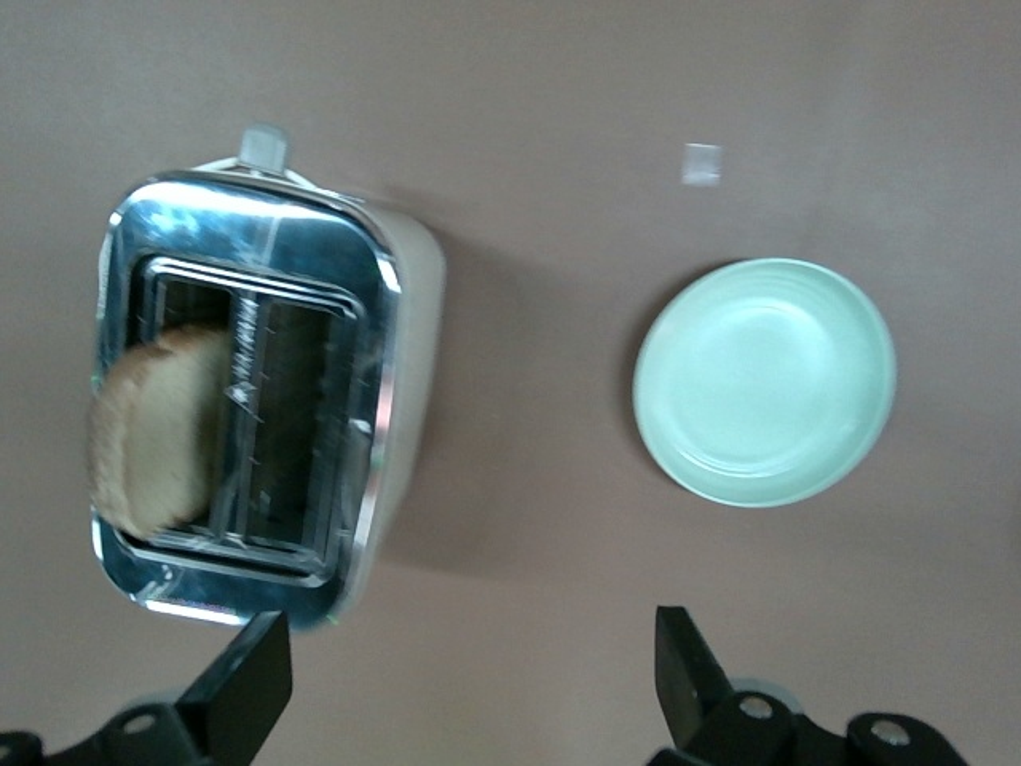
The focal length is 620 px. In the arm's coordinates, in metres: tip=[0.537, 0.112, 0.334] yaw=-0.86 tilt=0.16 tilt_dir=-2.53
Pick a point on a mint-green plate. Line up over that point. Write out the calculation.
Mint-green plate: pixel (768, 371)
Where the gripper would land: (509, 361)
Gap right in the image: about 0.207 m
Gap up in the image: about -0.009 m
Image right, in the arm's axes = (cos(yaw), sin(yaw)) = (cos(-0.86), sin(-0.86)) = (0.652, -0.758)
Image up, in the arm's axes = (-sin(yaw), cos(yaw)) = (0.758, 0.652)
Move = gap right * image right + gap up * image up = 0.207 * (0.652, -0.758) + (-0.009) * (0.758, 0.652) = (0.128, -0.163) m
Target = tip + move = (0.537, 0.112) + (0.128, -0.163) = (0.665, -0.051) m
Length of the move = sqrt(0.128^2 + (-0.163)^2) = 0.207 m
Lined up already (within 0.02 m)? 0.207 >= 0.02, so no
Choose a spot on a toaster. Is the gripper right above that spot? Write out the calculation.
Toaster: pixel (321, 280)
Where the gripper would land: (509, 361)
Gap right in the image: about -0.085 m
Gap up in the image: about 0.080 m
Image right, in the arm's axes = (cos(yaw), sin(yaw)) = (cos(-0.86), sin(-0.86)) = (0.652, -0.758)
Image up, in the arm's axes = (-sin(yaw), cos(yaw)) = (0.758, 0.652)
Move = gap right * image right + gap up * image up = -0.085 * (0.652, -0.758) + 0.080 * (0.758, 0.652) = (0.005, 0.117) m
Target = tip + move = (0.537, 0.112) + (0.005, 0.117) = (0.542, 0.229) m
Length of the move = sqrt(0.005^2 + 0.117^2) = 0.117 m
Lined up (within 0.02 m)? 0.117 >= 0.02, so no
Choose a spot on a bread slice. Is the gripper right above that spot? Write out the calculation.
Bread slice: pixel (153, 415)
Where the gripper would land: (509, 361)
Gap right in the image: about -0.165 m
Gap up in the image: about 0.020 m (measured in the arm's xy plane; from this camera angle, the point appears below the landing spot)
Image right, in the arm's axes = (cos(yaw), sin(yaw)) = (cos(-0.86), sin(-0.86)) = (0.652, -0.758)
Image up, in the arm's axes = (-sin(yaw), cos(yaw)) = (0.758, 0.652)
Move = gap right * image right + gap up * image up = -0.165 * (0.652, -0.758) + 0.020 * (0.758, 0.652) = (-0.092, 0.138) m
Target = tip + move = (0.537, 0.112) + (-0.092, 0.138) = (0.445, 0.250) m
Length of the move = sqrt((-0.092)^2 + 0.138^2) = 0.166 m
Lined up (within 0.02 m)? 0.166 >= 0.02, so no
